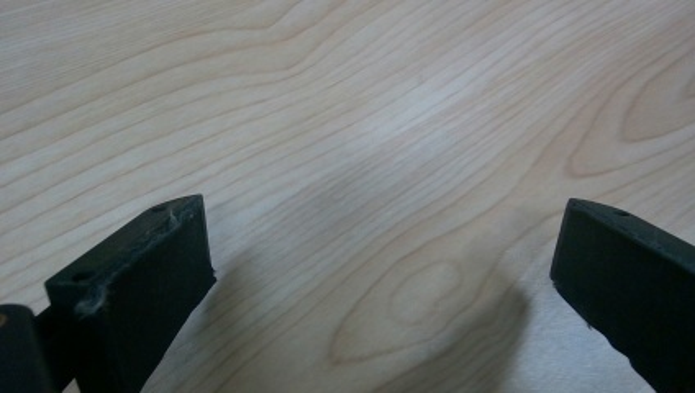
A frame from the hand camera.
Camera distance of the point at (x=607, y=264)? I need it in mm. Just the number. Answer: 73
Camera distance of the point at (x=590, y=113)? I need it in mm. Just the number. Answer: 134
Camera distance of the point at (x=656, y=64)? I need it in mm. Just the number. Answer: 146
